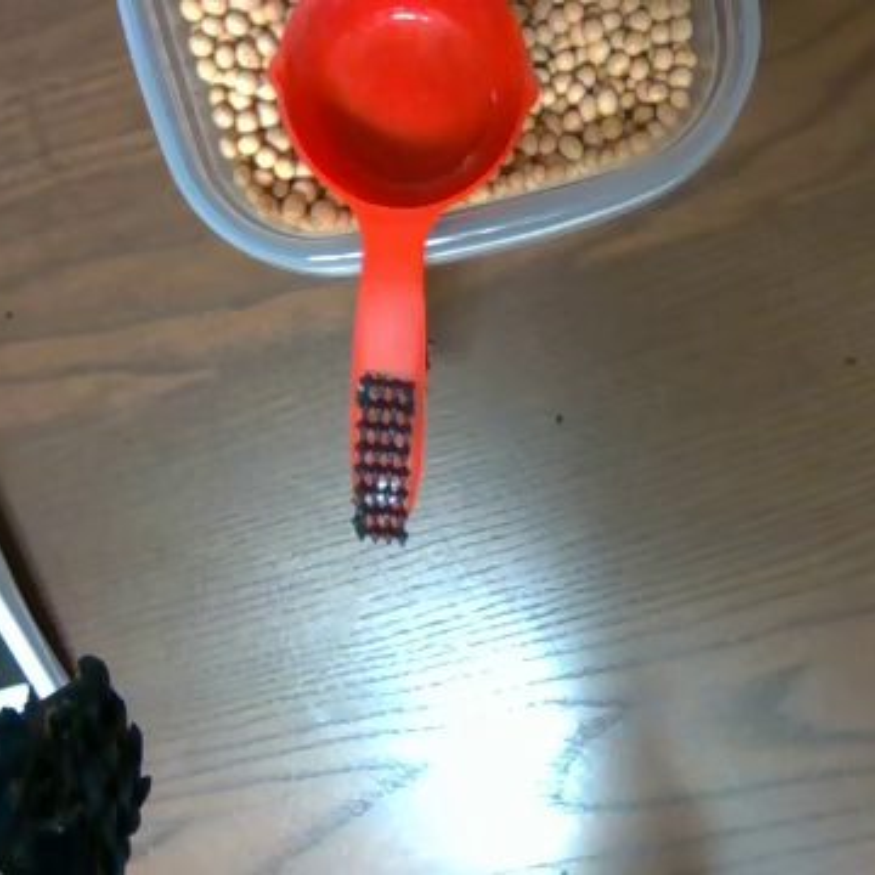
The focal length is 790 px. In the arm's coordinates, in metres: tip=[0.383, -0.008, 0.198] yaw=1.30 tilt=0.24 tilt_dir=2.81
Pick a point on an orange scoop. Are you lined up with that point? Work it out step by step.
Orange scoop: at (404, 86)
Going straight down, the gripper lands at: (493, 425)
Offset right in the image ≈ -0.024 m
Offset up in the image ≈ 0.105 m
Image right, in the arm's axes = (cos(yaw), sin(yaw)) = (cos(1.30), sin(1.30)) = (0.267, 0.964)
Image up, in the arm's axes = (-sin(yaw), cos(yaw)) = (-0.964, 0.267)
Move = offset right * image right + offset up * image up = -0.024 * (0.267, 0.964) + 0.105 * (-0.964, 0.267) = (-0.108, 0.005) m
Target = tip + move = (0.383, -0.008) + (-0.108, 0.005) = (0.275, -0.003) m
Distance to move = sqrt((-0.108)^2 + 0.005^2) = 0.108 m
Lined up (within 0.02 m)? 0.108 >= 0.02, so no
